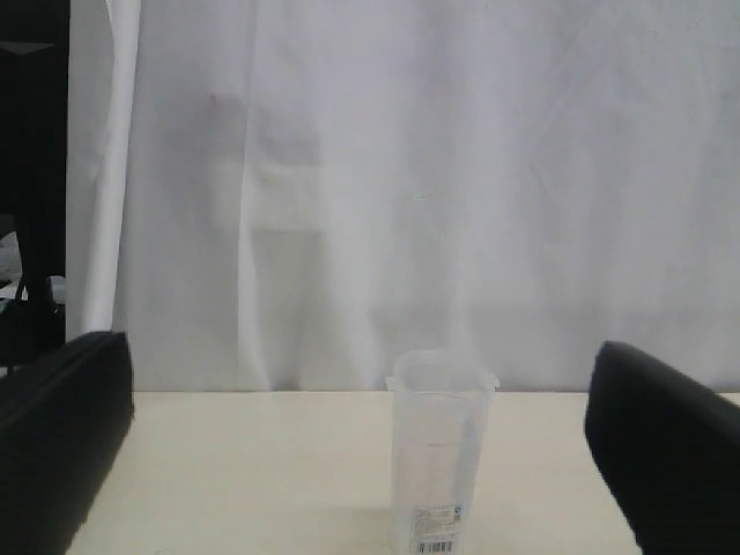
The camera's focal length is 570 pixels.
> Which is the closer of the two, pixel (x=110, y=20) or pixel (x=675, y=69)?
Pixel (x=110, y=20).
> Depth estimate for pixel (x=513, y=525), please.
~0.526 meters.
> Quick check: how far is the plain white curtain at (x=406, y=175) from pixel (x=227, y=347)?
~0.292 meters.
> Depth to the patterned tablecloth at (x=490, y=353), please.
Not found.
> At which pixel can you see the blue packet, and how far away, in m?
Blue packet not visible.
